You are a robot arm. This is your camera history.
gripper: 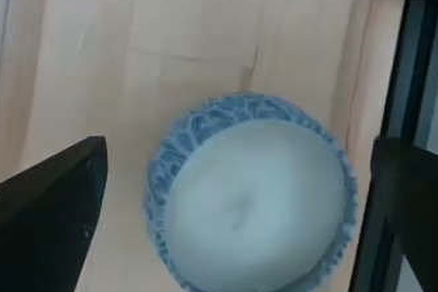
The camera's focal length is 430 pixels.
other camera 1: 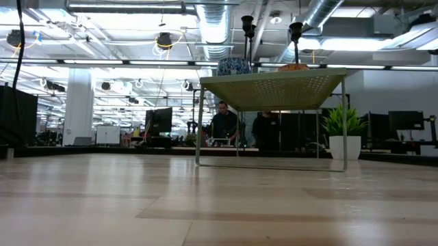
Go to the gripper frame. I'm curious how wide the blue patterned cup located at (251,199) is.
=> 2.5 in.
